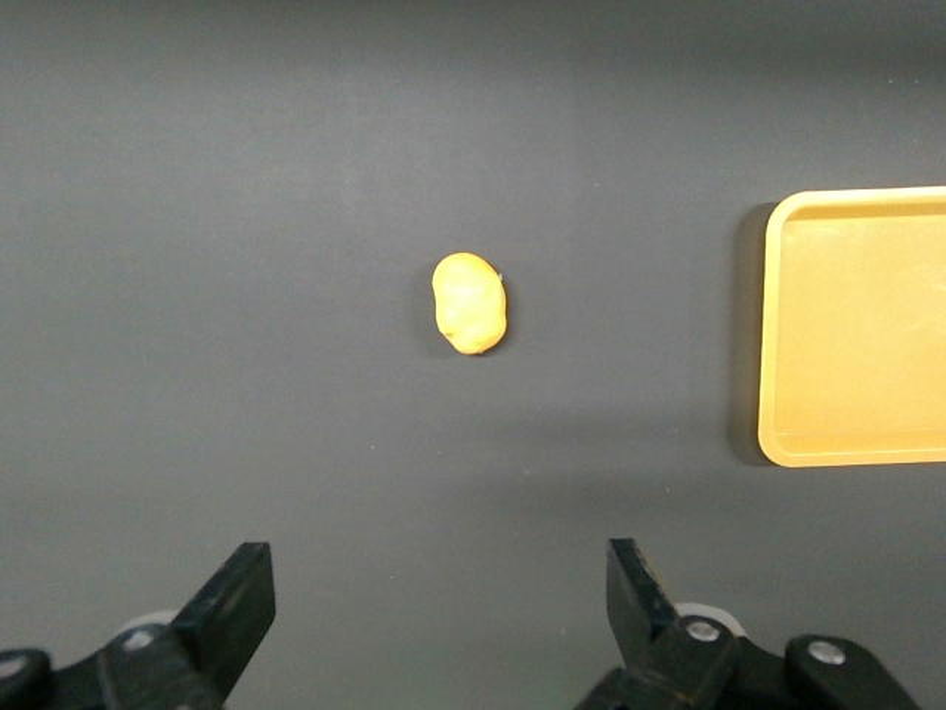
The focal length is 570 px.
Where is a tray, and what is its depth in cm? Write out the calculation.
Pixel: (852, 385)
Edge pixels: (852, 191), (852, 463)
Size in pixels = 463 - 191 = 272 px
Physical size: about 26.0 cm
Depth = focal length * physical size / size in pixels = 570 * 26.0 / 272 = 54.5 cm
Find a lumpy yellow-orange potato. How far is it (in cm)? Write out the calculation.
Pixel: (467, 284)
Edge pixels: (464, 253), (476, 353)
Size in pixels = sqrt((476 - 464)^2 + (353 - 253)^2) = 101 px
Physical size: about 9.3 cm
Depth = focal length * physical size / size in pixels = 570 * 9.3 / 101 = 52.5 cm
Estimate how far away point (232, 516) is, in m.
0.596
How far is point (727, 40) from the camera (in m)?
0.524
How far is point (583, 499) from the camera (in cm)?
59.2
